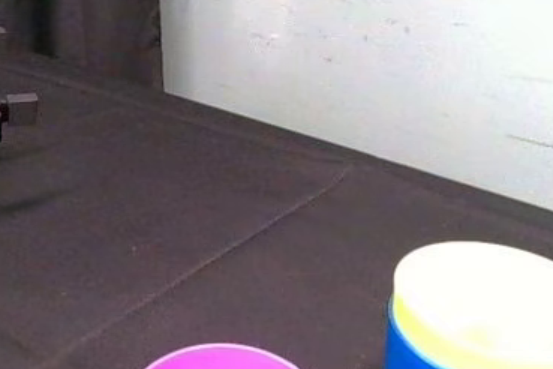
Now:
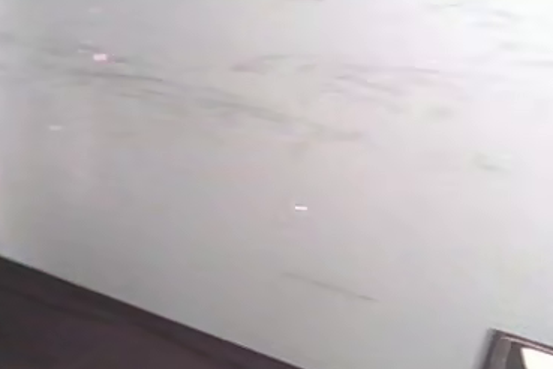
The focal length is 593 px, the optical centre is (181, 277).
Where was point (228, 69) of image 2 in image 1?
out of view
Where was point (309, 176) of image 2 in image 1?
out of view
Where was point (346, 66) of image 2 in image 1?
out of view
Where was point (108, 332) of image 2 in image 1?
[334, 172]
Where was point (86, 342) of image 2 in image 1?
[312, 180]
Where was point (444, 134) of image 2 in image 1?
out of view
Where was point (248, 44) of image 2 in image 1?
out of view
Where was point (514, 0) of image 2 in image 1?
out of view
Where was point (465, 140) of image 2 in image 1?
out of view
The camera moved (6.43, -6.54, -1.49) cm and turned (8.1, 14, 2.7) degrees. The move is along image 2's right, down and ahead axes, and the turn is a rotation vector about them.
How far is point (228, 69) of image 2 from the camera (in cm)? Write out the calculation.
Match in image 1: out of view, so can't triangulate
Depth ~ 70.6 cm
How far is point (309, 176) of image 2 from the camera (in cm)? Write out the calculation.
Match in image 1: out of view, so can't triangulate
Depth ~ 69.5 cm
